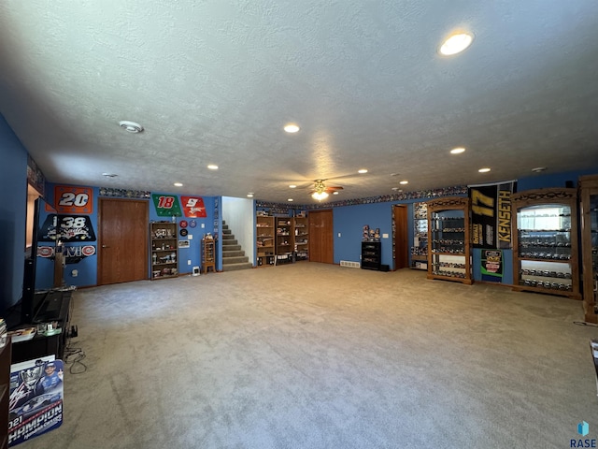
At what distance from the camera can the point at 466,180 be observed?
551 cm

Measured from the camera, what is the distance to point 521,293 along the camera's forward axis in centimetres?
496

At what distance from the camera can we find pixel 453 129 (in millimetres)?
2635

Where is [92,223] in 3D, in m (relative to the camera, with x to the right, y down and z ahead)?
(-5.09, -0.03, 5.88)

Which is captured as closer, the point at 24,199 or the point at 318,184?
the point at 24,199

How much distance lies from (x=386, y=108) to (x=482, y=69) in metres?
0.70

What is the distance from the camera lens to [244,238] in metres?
9.05

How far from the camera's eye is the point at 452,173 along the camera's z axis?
4.79 metres

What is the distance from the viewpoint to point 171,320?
3600mm

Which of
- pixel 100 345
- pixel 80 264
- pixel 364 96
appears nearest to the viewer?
pixel 364 96

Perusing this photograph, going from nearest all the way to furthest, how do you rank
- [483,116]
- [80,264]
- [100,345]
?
1. [483,116]
2. [100,345]
3. [80,264]

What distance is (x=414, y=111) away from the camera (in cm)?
222

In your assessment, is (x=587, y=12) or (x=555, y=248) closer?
(x=587, y=12)

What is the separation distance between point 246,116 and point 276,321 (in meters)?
2.74

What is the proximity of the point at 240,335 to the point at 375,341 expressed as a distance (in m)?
1.67

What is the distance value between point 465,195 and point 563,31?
5775mm

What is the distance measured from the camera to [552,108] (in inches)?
86.1

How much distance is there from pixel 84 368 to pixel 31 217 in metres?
2.17

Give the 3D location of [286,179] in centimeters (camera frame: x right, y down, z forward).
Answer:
(-26, -95, 502)

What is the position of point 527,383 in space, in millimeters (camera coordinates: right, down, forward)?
(1971, 1366, 2062)

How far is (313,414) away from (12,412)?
2.03 m

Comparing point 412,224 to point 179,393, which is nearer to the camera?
point 179,393

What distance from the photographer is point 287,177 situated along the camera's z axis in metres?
4.83
